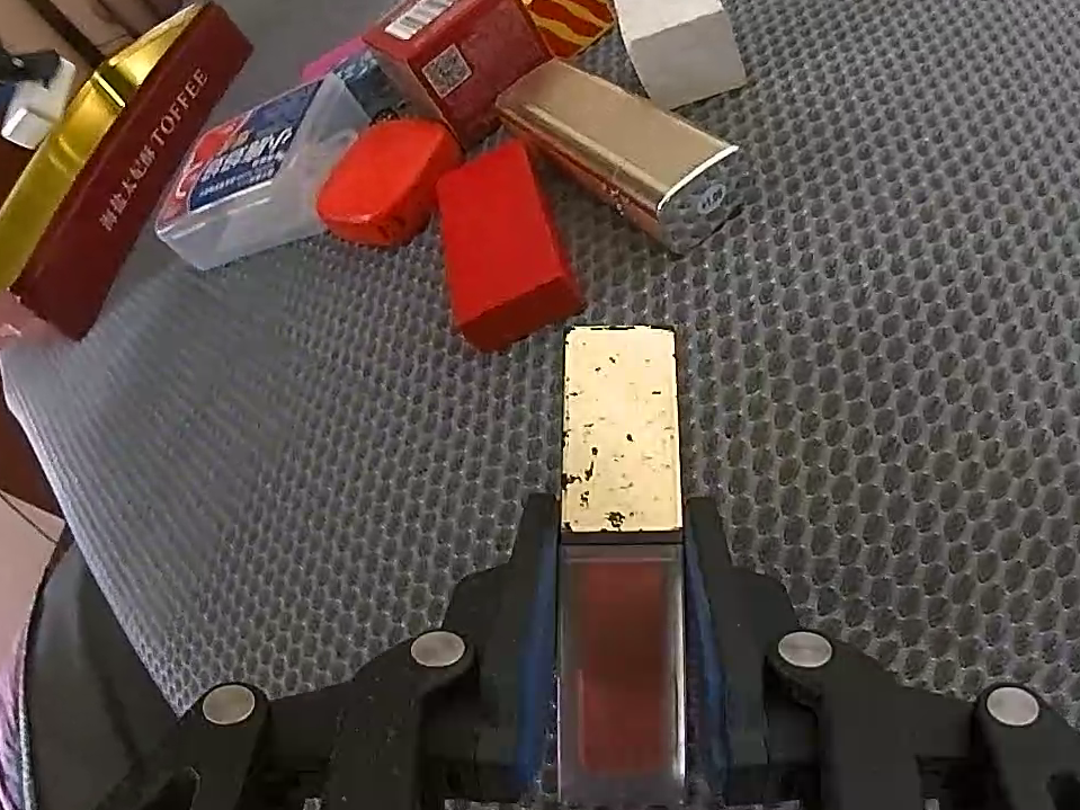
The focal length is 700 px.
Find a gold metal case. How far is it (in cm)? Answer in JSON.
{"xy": [626, 144], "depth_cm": 19.2}
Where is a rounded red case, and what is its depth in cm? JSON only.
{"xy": [384, 178], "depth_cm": 23.3}
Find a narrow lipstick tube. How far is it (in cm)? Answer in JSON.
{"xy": [623, 533], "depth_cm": 10.3}
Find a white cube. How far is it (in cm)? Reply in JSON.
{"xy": [683, 37], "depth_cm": 20.1}
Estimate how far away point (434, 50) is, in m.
0.217
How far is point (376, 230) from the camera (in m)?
0.229
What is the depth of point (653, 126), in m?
0.192
